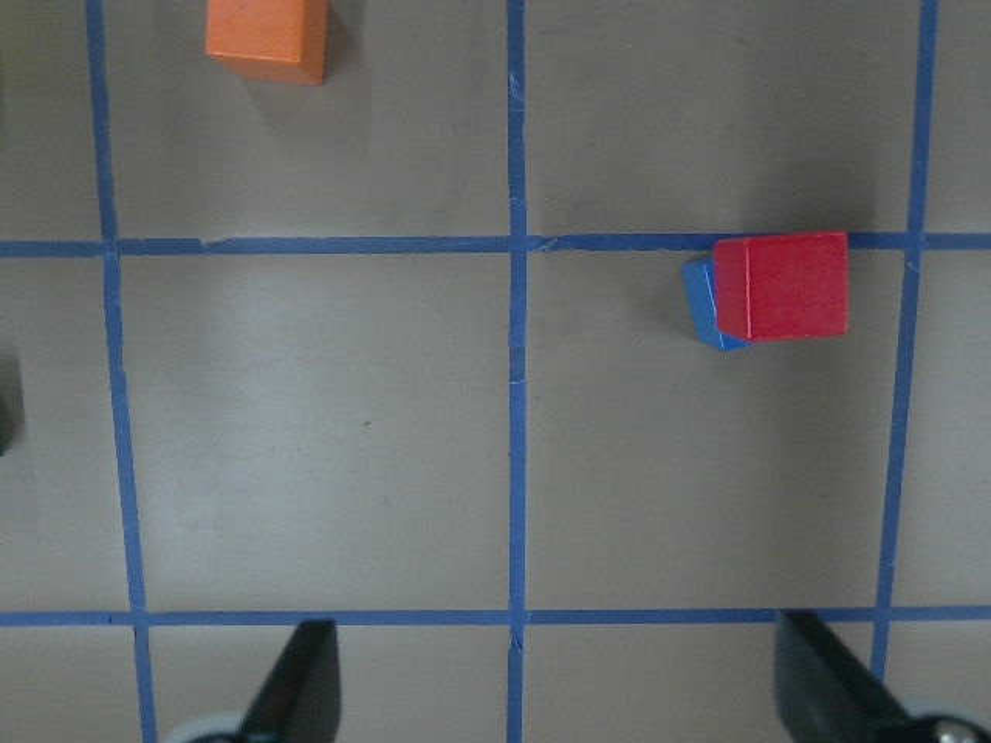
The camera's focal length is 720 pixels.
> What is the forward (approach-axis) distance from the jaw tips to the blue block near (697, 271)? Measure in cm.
24.6 cm
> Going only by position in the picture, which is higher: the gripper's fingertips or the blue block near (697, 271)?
The blue block near (697, 271)
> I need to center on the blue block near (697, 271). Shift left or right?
Right
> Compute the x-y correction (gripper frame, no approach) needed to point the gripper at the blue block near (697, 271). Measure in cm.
Right: 9.7 cm; up: 9.1 cm
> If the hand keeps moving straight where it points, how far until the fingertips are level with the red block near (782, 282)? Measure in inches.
7.4 in
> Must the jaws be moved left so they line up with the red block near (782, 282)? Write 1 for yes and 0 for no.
0
